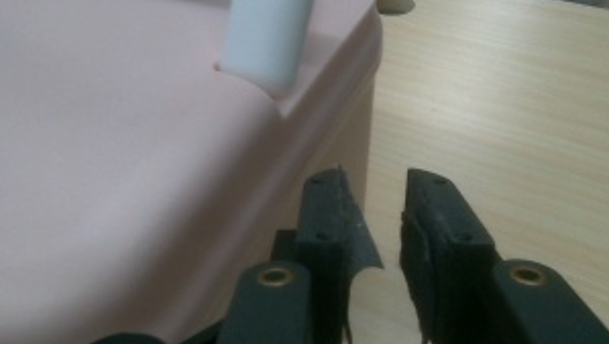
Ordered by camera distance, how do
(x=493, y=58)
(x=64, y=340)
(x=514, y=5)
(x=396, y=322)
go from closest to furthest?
(x=64, y=340) → (x=396, y=322) → (x=493, y=58) → (x=514, y=5)

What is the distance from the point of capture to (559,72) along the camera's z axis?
0.351m

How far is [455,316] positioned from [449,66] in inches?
12.73

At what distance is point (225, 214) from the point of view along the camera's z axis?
132 millimetres

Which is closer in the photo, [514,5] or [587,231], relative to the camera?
[587,231]

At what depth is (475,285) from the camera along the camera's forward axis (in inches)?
2.89

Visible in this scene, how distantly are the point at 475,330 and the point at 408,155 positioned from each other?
22.7 cm

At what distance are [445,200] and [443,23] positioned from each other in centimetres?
36.8

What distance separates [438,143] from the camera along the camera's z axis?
302 mm

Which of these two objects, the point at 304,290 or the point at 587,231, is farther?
the point at 587,231

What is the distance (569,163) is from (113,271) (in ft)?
0.926

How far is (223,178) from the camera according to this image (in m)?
0.129

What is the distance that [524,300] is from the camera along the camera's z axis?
0.201 ft

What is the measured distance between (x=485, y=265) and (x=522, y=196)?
220mm

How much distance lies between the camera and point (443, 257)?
0.244ft

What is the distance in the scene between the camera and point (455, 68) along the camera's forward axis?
0.360 meters

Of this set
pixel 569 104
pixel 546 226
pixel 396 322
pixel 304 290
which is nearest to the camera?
pixel 304 290

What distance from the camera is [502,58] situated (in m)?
0.368

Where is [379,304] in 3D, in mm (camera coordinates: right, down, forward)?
(39, 68, 225)

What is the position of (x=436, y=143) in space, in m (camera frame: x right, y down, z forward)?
(0.092, -0.020, 0.302)

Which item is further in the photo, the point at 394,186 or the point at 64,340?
the point at 394,186

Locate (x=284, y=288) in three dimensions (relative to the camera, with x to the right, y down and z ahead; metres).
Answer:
(-0.003, 0.017, 0.067)

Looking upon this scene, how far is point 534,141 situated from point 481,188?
6.3 cm
